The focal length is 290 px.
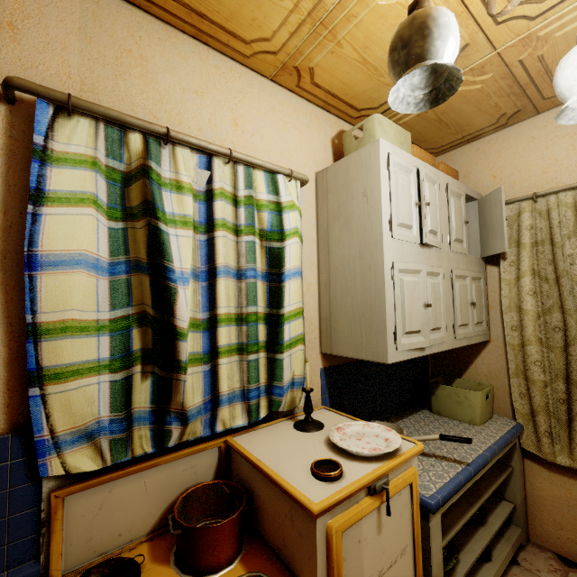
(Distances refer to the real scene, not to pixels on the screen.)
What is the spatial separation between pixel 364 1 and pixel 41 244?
5.20 feet

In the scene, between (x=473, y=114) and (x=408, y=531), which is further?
(x=473, y=114)

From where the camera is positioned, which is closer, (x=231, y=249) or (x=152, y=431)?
(x=152, y=431)

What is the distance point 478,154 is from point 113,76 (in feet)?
8.15

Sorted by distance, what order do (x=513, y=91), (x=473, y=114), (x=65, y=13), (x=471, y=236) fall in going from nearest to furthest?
(x=65, y=13), (x=513, y=91), (x=473, y=114), (x=471, y=236)

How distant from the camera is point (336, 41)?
4.61 feet

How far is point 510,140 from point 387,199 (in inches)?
57.6

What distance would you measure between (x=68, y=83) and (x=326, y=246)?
4.39 ft

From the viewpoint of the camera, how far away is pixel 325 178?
1752 mm

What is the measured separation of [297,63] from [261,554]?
220cm

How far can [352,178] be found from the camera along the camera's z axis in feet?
5.20

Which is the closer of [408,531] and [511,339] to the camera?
[408,531]

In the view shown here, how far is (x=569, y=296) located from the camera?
71.5 inches

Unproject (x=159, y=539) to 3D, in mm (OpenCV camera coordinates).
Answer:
(-487, 946, 1087)

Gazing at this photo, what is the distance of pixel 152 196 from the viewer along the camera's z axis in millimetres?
1112

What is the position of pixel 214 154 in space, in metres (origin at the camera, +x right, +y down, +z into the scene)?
(-0.34, -0.62, 1.33)

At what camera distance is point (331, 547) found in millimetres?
861

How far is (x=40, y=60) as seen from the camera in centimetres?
102

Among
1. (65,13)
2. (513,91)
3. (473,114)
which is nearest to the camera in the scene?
(65,13)

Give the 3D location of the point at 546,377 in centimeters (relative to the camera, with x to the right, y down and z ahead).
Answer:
(168, 58, 188)

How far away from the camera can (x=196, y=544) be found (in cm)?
96

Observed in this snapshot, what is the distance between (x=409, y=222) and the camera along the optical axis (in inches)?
60.9

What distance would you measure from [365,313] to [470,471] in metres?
0.92
